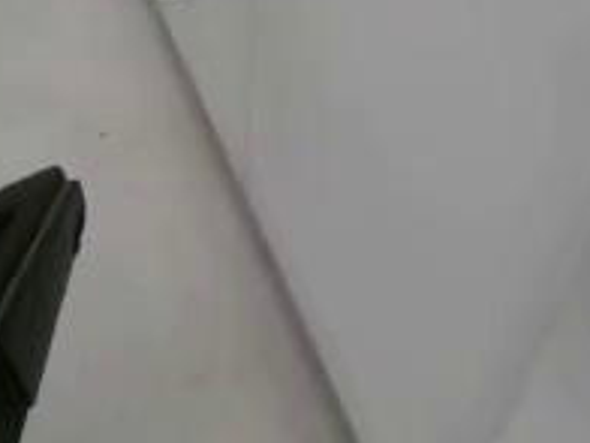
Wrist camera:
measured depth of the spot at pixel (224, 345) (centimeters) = 81.5
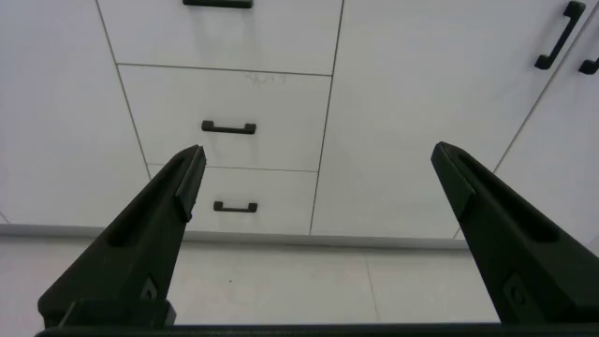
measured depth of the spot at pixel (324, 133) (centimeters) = 62.0
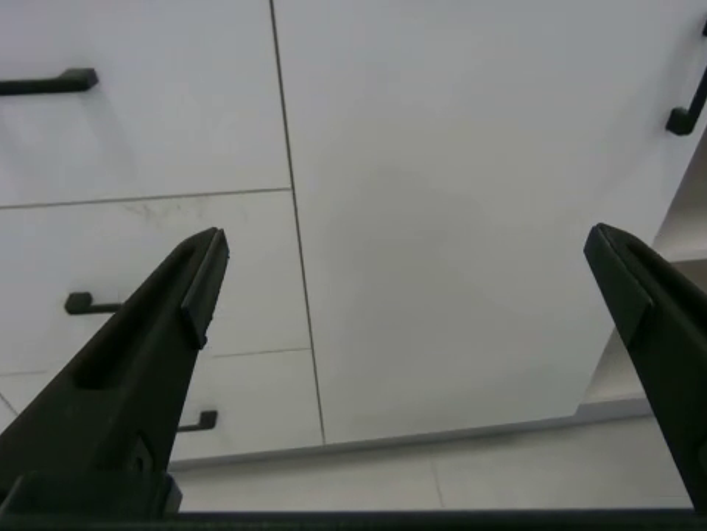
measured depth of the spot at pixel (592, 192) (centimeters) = 48.2
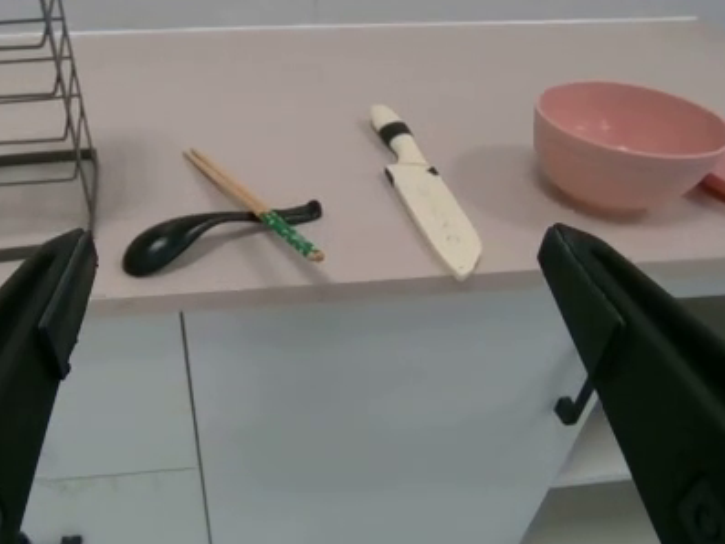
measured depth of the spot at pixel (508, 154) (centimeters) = 62.3
